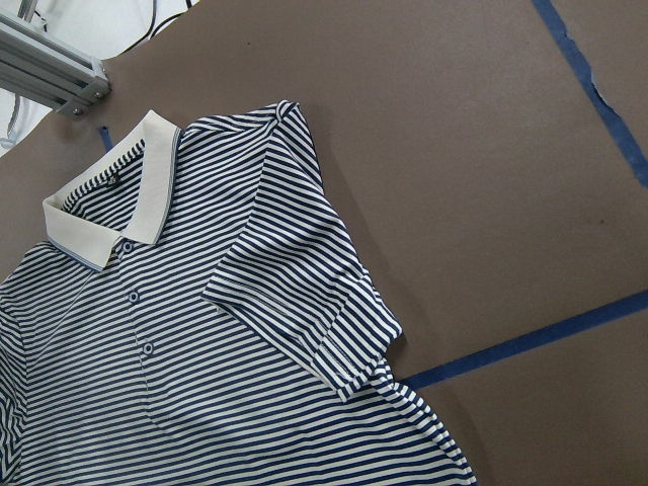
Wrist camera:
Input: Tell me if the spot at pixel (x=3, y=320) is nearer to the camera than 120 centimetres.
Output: Yes.
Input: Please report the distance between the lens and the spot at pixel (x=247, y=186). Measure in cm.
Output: 40.1
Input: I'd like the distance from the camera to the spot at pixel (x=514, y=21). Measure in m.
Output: 0.332
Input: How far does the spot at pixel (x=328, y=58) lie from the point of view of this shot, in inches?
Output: 15.4
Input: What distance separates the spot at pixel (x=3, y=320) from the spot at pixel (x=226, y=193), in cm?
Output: 30.6
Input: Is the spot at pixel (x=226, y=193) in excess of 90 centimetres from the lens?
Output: No.
